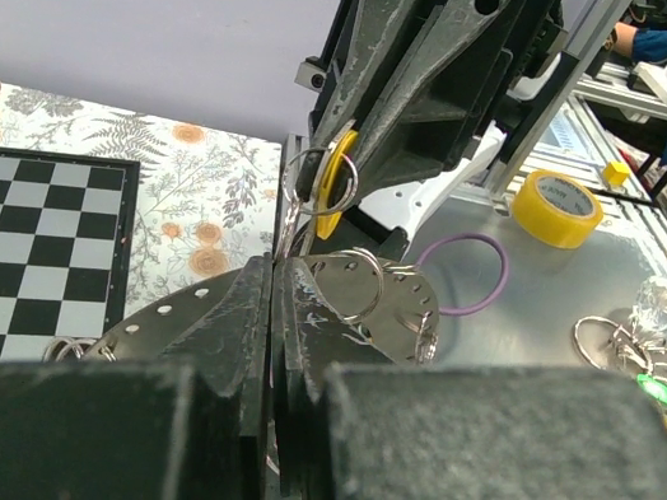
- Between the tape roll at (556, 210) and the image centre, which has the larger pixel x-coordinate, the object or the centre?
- the object
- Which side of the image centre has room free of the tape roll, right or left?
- left
